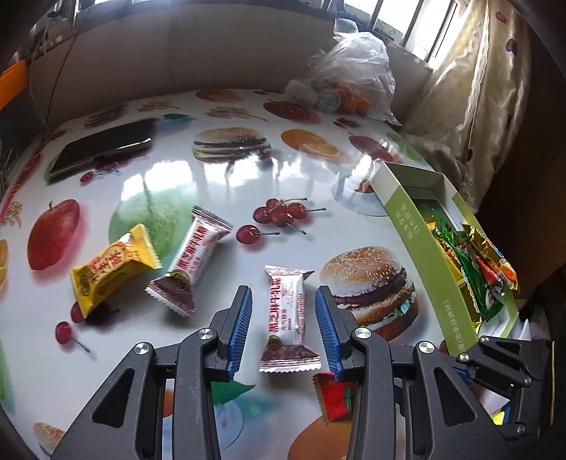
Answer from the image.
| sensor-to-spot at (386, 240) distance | 19.8 centimetres. |
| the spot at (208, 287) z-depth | 13.8 centimetres. |
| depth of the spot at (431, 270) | 16.8 centimetres. |
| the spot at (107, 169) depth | 17.7 centimetres. |
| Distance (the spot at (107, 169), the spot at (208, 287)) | 18.7 centimetres. |
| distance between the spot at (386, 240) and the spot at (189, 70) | 45.2 centimetres. |
